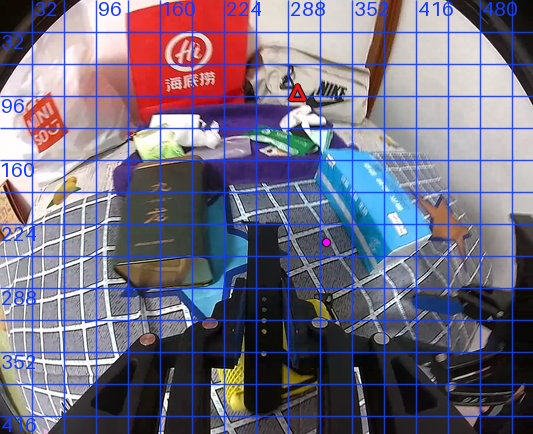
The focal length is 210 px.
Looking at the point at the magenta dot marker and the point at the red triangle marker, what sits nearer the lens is the point at the magenta dot marker.
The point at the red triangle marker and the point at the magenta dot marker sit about 34.5 centimeters from each other.
